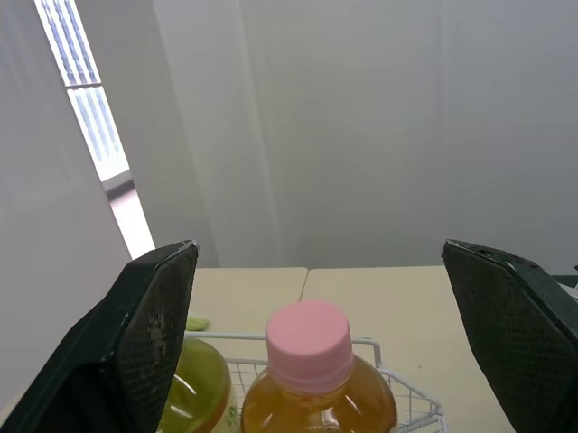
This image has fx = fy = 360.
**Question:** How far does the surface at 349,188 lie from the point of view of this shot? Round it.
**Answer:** 81 cm

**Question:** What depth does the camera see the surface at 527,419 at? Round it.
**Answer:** 7 cm

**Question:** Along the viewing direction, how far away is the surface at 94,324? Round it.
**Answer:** 6 cm

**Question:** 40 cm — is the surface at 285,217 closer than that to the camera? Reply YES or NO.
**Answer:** NO

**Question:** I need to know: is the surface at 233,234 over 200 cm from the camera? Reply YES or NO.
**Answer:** NO

